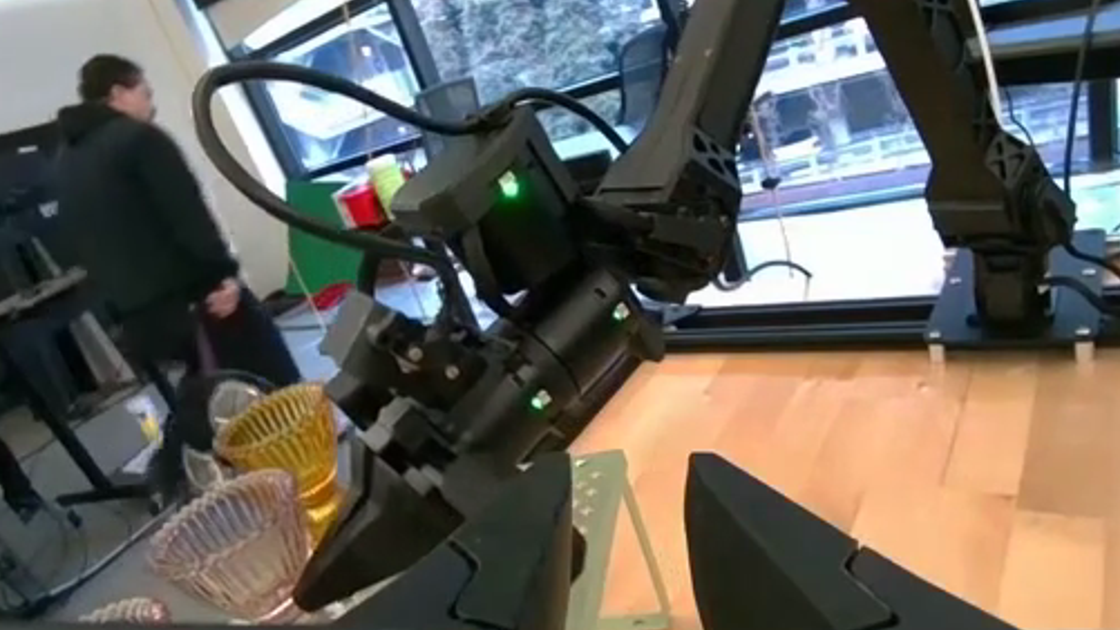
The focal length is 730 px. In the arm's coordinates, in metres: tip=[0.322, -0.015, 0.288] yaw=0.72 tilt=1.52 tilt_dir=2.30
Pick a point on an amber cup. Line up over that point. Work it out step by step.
Amber cup: pixel (280, 445)
Going straight down, the gripper lands: below the image
Error right in the image ≈ -0.202 m
Error up in the image ≈ 0.267 m
Image right, in the arm's axes = (cos(yaw), sin(yaw)) = (cos(0.72), sin(0.72)) = (0.752, 0.659)
Image up, in the arm's axes = (-sin(yaw), cos(yaw)) = (-0.659, 0.752)
Move = error right × image right + error up × image up = -0.202 × (0.752, 0.659) + 0.267 × (-0.659, 0.752) = (-0.328, 0.068) m
Target = tip + move = (0.322, -0.015) + (-0.328, 0.068) = (-0.006, 0.053) m
Distance to move = √((-0.328)² + 0.068²) = 0.335 m
Lined up already (within 0.02 m)? 0.335 ≥ 0.02, so no
